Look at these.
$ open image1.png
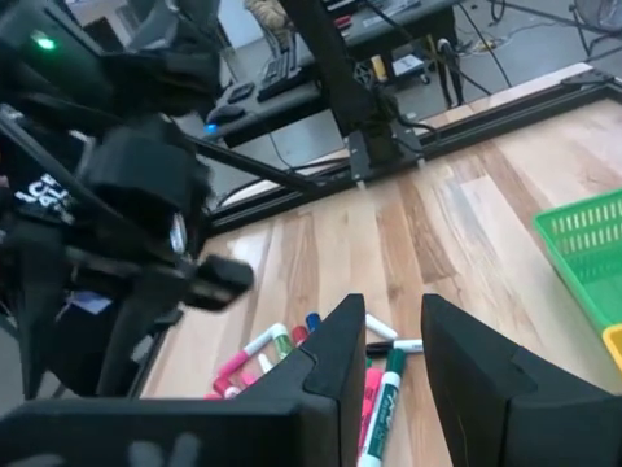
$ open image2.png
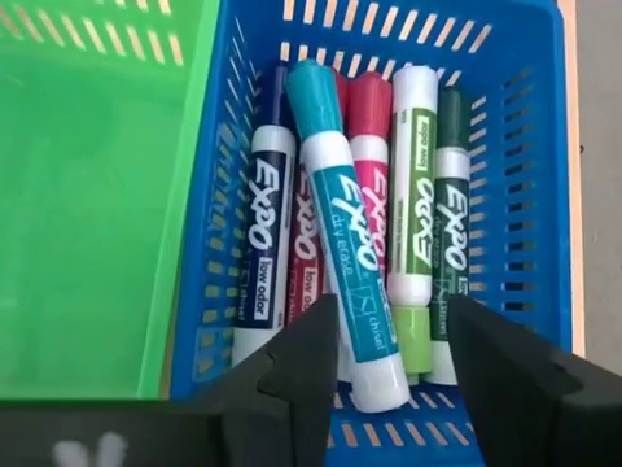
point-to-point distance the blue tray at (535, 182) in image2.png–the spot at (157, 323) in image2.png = 12.3 cm
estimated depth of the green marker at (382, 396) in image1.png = 36.2 cm
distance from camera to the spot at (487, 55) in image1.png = 339.8 cm
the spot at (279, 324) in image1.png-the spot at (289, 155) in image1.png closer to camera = The spot at (279, 324) in image1.png
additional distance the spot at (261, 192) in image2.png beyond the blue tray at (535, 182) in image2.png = 2.2 cm
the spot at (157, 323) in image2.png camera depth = 11.0 cm
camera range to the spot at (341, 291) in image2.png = 13.8 cm
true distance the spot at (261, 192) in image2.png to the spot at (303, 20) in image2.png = 6.3 cm
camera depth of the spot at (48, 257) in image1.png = 24.7 cm
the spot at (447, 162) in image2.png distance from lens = 16.6 cm
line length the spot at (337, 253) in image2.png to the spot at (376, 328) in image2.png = 2.7 cm
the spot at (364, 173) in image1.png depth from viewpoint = 69.9 cm
